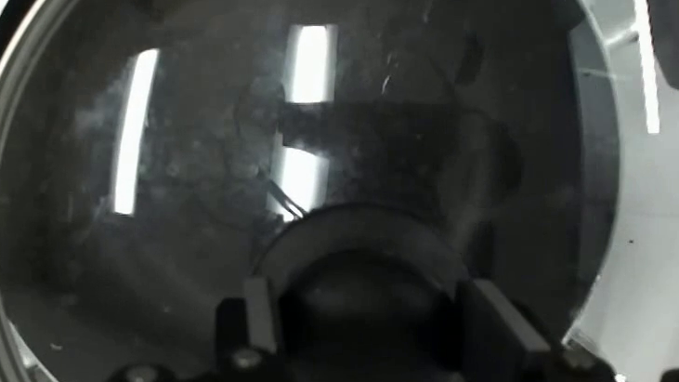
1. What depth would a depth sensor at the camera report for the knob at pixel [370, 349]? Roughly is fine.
16 centimeters
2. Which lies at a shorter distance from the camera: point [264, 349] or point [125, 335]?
Point [264, 349]
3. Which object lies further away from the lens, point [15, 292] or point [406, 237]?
Point [15, 292]
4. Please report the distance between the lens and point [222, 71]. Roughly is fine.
23 centimeters
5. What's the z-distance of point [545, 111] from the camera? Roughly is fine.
23 centimeters
